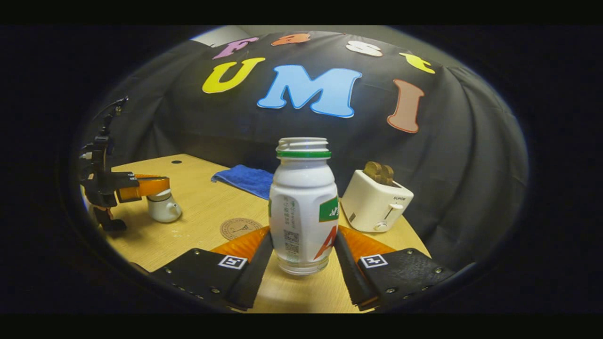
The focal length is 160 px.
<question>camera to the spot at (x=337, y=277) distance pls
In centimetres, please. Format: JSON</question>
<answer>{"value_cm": 19.1}</answer>
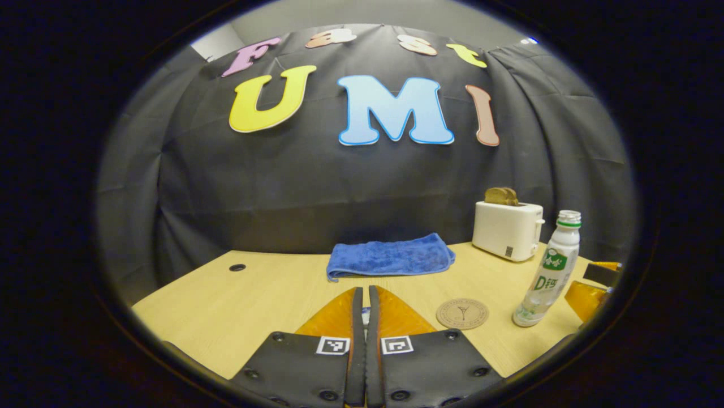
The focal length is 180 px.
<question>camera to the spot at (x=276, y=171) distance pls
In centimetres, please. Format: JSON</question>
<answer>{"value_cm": 53.1}</answer>
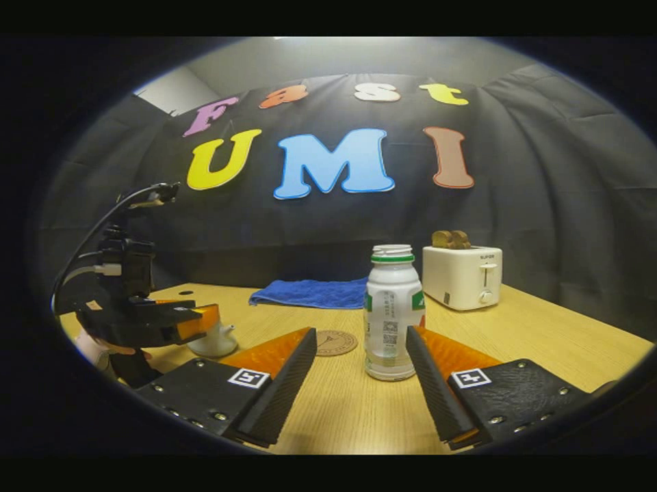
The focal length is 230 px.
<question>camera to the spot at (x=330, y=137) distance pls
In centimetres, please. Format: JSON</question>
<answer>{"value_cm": 70.8}</answer>
